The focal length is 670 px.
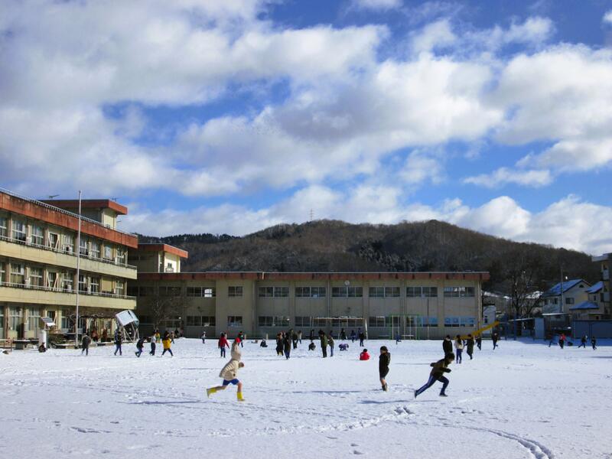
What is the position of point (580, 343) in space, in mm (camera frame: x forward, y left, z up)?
(58188, -23975, -9998)

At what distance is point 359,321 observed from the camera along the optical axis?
78125 mm

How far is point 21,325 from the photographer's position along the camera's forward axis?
174ft

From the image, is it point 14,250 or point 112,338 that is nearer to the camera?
point 14,250

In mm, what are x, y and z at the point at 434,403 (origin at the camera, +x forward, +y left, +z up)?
(17047, -3282, -4457)

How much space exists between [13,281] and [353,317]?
3904 centimetres

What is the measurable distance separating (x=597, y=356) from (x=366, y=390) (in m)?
26.8

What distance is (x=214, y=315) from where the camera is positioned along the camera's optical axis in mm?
79562

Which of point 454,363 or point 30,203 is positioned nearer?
point 454,363

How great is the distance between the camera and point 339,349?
165 ft

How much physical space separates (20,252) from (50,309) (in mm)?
8179

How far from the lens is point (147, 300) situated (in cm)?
7956

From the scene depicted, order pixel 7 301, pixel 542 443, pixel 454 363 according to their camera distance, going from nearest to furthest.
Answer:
pixel 542 443 < pixel 454 363 < pixel 7 301

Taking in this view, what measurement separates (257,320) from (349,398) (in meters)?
61.9

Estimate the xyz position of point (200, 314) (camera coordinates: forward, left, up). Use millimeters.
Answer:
(79625, 12674, -10204)

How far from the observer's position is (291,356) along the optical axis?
132 feet

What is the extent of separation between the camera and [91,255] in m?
65.4

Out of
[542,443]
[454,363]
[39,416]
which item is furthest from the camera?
[454,363]

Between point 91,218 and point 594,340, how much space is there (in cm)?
5068

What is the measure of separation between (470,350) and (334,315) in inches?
1637

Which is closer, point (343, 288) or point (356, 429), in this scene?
point (356, 429)

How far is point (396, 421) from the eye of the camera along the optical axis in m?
14.2

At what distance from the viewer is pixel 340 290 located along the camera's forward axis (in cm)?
7906
